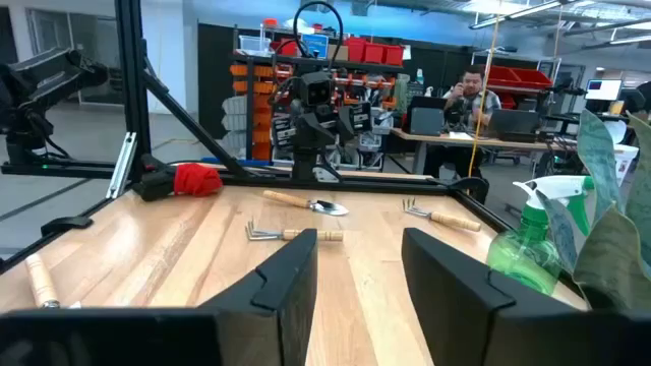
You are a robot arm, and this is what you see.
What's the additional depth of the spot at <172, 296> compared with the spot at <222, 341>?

33.4 cm

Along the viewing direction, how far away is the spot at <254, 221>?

57.7 cm

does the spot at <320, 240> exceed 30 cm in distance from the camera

Yes

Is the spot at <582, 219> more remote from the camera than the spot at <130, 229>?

No

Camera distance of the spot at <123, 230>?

50.6 cm

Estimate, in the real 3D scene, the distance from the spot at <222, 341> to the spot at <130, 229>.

56.2 cm

